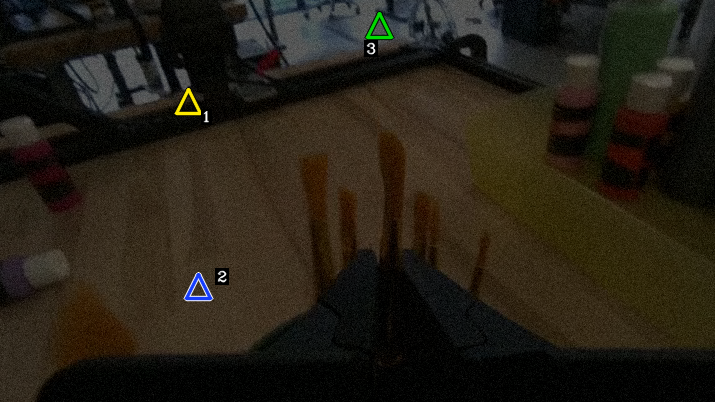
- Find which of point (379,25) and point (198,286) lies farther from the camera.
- point (379,25)
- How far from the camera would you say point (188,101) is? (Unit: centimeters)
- ~62.1 centimetres
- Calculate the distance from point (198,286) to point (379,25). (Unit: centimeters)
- ~434.3 centimetres
